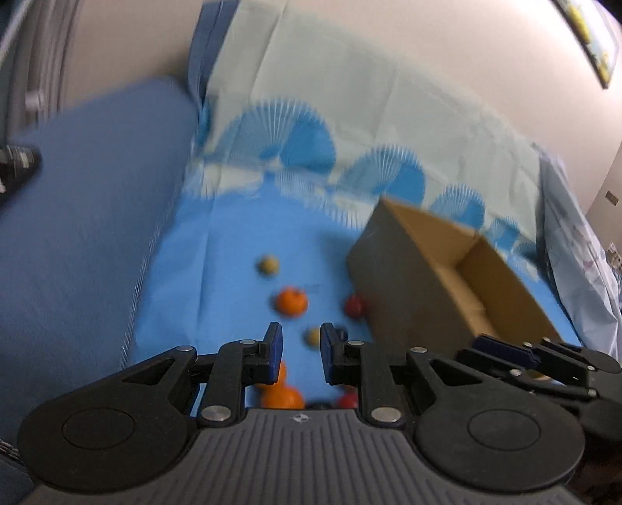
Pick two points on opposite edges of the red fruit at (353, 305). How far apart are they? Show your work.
Real span ≈ 3.5 cm
Opposite edges: (345, 300), (365, 314)
Span in the image = √((365 - 345)² + (314 - 300)²) = 24 px
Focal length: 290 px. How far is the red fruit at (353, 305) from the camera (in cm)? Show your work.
Depth = focal length × real span / span in the image = 290 × 3.5 / 24 = 42.3 cm
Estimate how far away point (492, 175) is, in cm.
79.5
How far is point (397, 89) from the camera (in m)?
0.60
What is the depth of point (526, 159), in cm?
80.3
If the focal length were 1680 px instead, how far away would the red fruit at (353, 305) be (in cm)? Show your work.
Depth = focal length × real span / span in the image = 1680 × 3.5 / 24 = 245.0 cm
